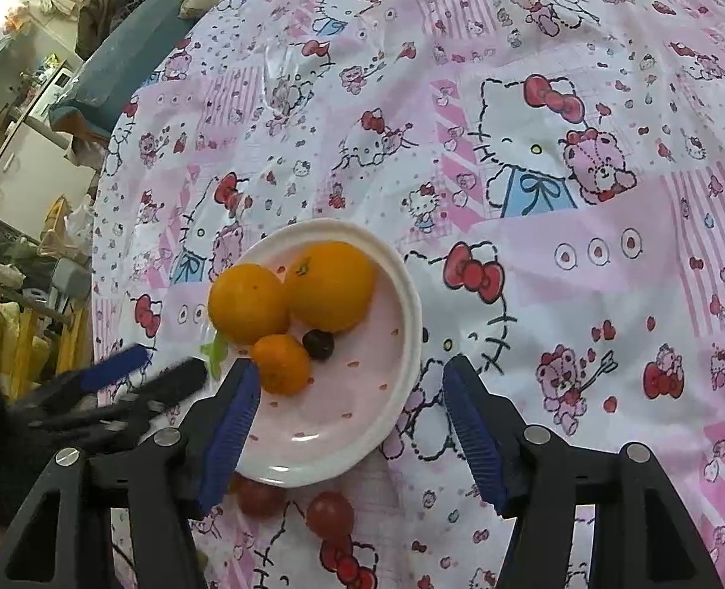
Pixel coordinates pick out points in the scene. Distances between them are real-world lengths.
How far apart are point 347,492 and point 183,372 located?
0.130 metres

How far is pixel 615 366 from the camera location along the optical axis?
17.2 centimetres

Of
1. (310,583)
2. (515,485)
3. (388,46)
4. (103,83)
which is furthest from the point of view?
(103,83)

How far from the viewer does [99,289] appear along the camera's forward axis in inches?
16.73

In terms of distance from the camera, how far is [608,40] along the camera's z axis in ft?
0.670

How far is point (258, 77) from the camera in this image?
417 mm

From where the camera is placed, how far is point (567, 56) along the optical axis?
22.3cm

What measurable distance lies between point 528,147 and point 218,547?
395mm

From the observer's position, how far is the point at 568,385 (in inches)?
7.20

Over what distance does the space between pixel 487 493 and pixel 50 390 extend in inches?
9.37

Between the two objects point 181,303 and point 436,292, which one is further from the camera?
point 181,303

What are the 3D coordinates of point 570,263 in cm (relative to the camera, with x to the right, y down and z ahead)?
(12.4, -1.7, 19.3)

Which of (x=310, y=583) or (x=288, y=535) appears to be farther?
(x=288, y=535)

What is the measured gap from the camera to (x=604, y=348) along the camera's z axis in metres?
0.176

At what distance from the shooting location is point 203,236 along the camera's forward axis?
1.154 feet

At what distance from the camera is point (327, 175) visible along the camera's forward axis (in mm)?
303

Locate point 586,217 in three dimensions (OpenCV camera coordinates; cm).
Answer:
(14.0, -4.6, 19.6)

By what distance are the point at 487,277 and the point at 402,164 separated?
123 millimetres

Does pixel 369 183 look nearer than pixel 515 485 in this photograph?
No

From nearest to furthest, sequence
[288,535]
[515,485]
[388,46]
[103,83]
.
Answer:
[515,485]
[288,535]
[388,46]
[103,83]

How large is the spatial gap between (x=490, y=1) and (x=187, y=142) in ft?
1.346

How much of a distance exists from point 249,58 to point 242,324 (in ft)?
1.346

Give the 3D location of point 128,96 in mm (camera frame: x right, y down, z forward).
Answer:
(-367, -304, 427)
